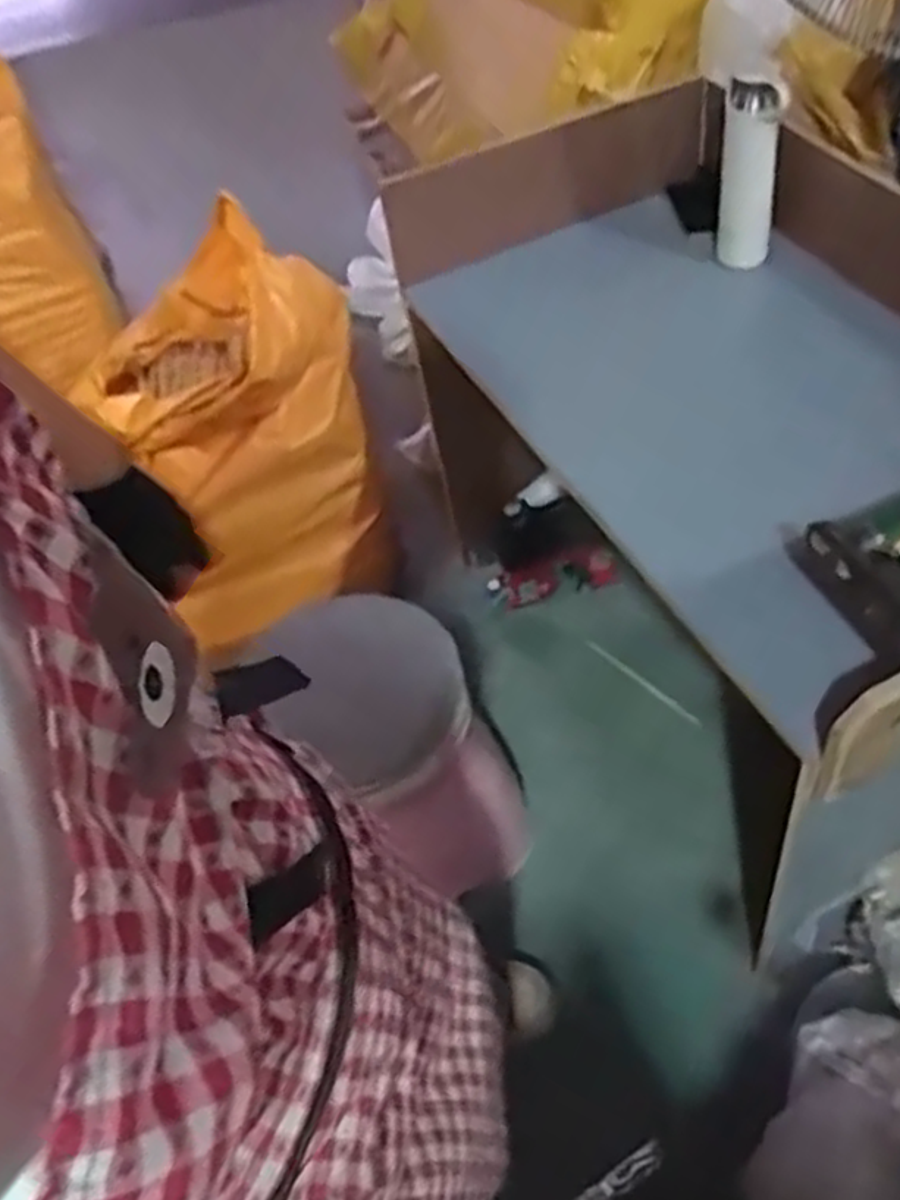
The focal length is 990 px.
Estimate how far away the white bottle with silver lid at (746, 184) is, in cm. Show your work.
Edges: (757, 76), (737, 269)
Actual size ≈ 24.9 cm
Size in the image = √((757 - 737)² + (269 - 76)²) = 194 px
Depth = focal length · actual size / size in the image = 990 · 24.9 / 194 = 127.1 cm
